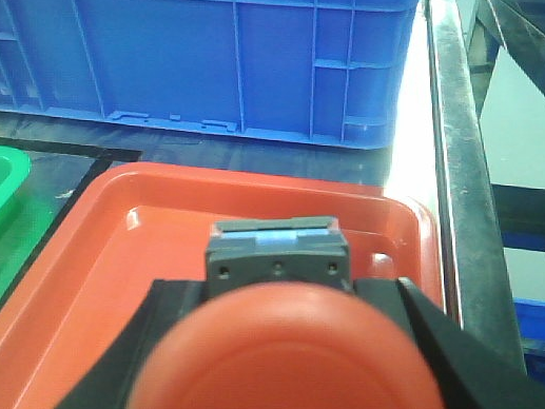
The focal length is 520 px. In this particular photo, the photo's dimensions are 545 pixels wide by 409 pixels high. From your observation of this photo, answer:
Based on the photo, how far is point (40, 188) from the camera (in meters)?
0.451

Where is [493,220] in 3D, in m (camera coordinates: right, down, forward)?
(0.161, 0.012, 0.380)

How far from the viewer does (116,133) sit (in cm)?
50.7

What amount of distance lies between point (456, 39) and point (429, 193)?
0.858 ft

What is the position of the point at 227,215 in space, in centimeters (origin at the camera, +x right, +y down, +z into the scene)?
(-3.6, 0.9, 41.6)

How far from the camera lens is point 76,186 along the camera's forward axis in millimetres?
452

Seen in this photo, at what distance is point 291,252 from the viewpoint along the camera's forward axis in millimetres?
111

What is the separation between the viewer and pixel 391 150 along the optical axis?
474 mm

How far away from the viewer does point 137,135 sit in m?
0.504

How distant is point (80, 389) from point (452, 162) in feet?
1.301

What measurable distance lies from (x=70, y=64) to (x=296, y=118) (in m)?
0.215

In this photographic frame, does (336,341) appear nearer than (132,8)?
Yes

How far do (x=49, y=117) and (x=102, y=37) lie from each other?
0.123 metres

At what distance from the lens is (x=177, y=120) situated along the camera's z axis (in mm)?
498

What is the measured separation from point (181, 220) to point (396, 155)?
0.200 m

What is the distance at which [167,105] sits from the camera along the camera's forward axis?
1.611 ft

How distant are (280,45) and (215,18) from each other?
5.7cm

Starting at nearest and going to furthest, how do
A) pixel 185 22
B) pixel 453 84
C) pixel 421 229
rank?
pixel 421 229 → pixel 185 22 → pixel 453 84

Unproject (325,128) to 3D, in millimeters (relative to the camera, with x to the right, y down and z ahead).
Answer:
(48, -69, 468)

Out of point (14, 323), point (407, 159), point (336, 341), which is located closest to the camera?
point (336, 341)

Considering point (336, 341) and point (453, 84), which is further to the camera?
point (453, 84)

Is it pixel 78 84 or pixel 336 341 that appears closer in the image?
pixel 336 341

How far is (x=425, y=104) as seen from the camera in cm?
52.7
